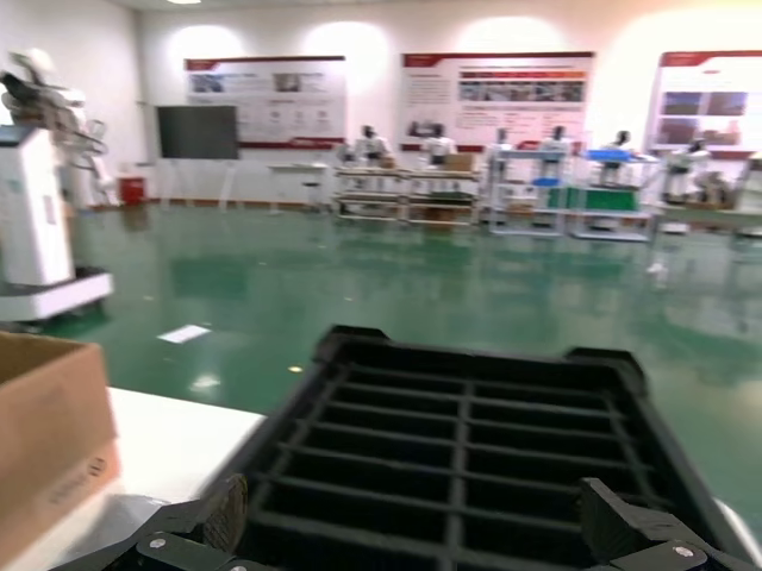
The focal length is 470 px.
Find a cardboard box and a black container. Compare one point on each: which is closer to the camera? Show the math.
Cardboard box: at (60, 458), depth ~ 45.9 cm
Black container: at (411, 457), depth ~ 40.1 cm
Comparison: 40.1 < 45.9
Closer to the camera: black container
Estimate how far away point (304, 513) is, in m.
0.344
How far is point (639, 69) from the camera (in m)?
5.391
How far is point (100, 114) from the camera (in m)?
6.291
